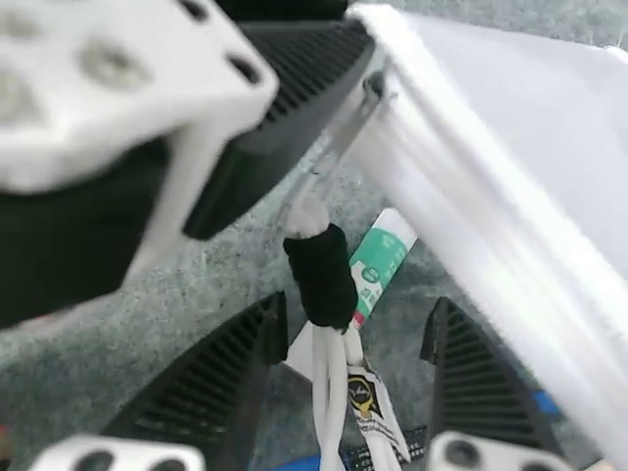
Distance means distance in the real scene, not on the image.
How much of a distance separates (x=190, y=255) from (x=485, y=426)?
0.474 ft

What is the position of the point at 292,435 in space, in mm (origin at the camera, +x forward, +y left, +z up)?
(174, 11, -78)

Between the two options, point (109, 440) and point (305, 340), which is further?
point (305, 340)

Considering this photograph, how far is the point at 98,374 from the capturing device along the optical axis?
176 mm

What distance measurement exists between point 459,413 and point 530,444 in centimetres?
1.3

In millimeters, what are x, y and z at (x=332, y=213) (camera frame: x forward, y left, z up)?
(206, -5, 11)

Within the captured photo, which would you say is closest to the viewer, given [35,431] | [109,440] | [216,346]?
[109,440]

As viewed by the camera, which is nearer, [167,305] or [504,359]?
[504,359]

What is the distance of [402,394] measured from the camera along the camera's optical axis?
18.2cm

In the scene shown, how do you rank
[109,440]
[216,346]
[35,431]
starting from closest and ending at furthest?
[109,440] < [216,346] < [35,431]

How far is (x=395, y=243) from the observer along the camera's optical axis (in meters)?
0.20

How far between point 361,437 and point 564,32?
9.72 inches

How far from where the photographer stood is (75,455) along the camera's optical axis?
0.07m

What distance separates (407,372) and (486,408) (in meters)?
0.10

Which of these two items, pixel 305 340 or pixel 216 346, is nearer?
pixel 216 346

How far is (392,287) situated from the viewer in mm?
196

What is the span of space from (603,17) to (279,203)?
23.0 cm

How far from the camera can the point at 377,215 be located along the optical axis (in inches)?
8.15

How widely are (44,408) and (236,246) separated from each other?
0.316ft

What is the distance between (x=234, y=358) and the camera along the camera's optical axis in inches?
4.10

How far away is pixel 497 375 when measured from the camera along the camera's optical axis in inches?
3.80

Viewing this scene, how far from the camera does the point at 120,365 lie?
0.584ft

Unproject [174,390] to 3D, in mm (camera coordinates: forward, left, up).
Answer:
(91, 30, -32)
